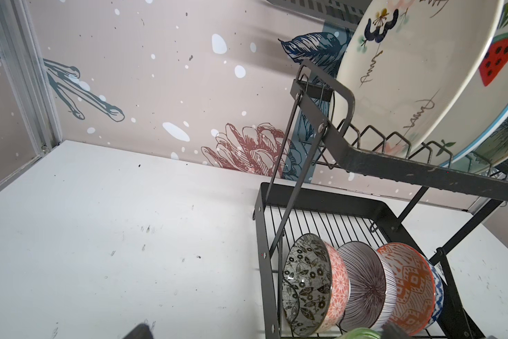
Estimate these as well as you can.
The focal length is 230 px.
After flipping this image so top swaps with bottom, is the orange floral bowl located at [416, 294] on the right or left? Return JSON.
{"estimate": "right"}
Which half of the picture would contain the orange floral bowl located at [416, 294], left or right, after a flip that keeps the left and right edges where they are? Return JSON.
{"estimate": "right"}
